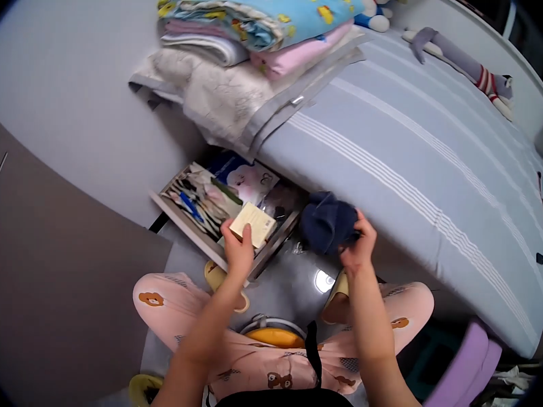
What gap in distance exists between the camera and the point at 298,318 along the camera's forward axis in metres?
0.74

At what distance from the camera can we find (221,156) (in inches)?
30.88

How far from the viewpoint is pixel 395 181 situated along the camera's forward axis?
428 millimetres

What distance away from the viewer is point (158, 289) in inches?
15.33

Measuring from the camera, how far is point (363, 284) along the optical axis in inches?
13.35

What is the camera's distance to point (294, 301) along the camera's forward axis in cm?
78.9

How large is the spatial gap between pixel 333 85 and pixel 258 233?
49.7 centimetres

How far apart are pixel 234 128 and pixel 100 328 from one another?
3.018ft

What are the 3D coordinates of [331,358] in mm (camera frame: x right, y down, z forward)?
(146, 365, 378)

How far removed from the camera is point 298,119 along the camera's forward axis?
0.51 meters

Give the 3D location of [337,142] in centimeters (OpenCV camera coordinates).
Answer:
(16.1, -14.9, 47.8)

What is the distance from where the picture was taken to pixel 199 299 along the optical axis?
0.46 m

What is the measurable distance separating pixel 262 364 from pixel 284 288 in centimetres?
46.2

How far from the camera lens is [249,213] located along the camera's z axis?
0.49m

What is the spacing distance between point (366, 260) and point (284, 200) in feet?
1.33

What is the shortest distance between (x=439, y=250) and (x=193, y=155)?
86.4 cm

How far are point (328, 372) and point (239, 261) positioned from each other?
349 millimetres

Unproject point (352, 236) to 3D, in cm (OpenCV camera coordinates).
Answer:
(14.9, 5.9, 35.8)
